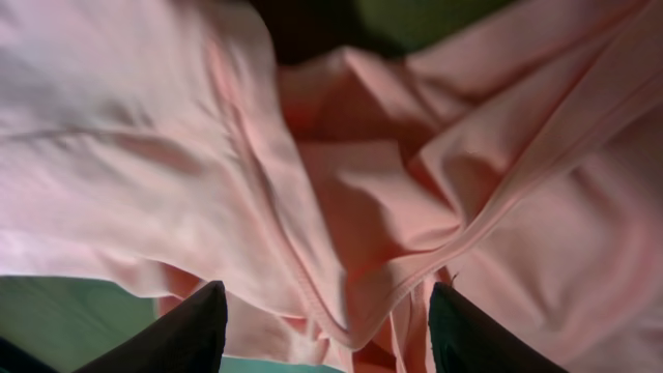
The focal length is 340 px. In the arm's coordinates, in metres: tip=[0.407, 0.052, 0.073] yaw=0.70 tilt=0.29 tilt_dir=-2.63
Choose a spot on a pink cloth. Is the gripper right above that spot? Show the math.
Pink cloth: pixel (344, 174)
Where the gripper would land: (355, 244)
Offset right in the image ≈ -0.008 m
Offset up in the image ≈ 0.023 m
Image right, in the arm's axes = (cos(yaw), sin(yaw)) = (cos(0.70), sin(0.70)) = (0.765, 0.644)
Image up, in the arm's axes = (-sin(yaw), cos(yaw)) = (-0.644, 0.765)
Move = offset right × image right + offset up × image up = -0.008 × (0.765, 0.644) + 0.023 × (-0.644, 0.765) = (-0.021, 0.012) m
New position = tip + move = (0.407, 0.052) + (-0.021, 0.012) = (0.386, 0.064) m
Distance to move = √((-0.021)² + 0.012²) = 0.024 m
Lined up (within 0.02 m)? 0.024 ≥ 0.02, so no
